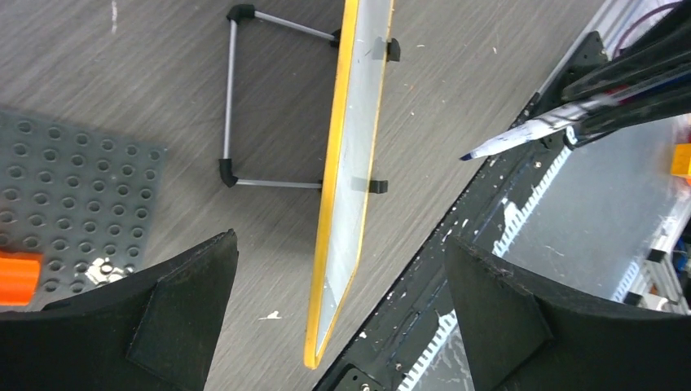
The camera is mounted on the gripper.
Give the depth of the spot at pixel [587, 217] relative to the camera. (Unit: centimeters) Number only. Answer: 61.2
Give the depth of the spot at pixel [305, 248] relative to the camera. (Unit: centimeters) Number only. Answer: 36.6
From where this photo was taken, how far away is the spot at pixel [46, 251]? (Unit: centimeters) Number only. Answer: 25.7
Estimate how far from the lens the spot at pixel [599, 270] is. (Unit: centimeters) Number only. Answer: 65.4
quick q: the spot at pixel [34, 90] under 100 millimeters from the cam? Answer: No
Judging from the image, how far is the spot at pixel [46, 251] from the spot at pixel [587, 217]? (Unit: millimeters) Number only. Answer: 737
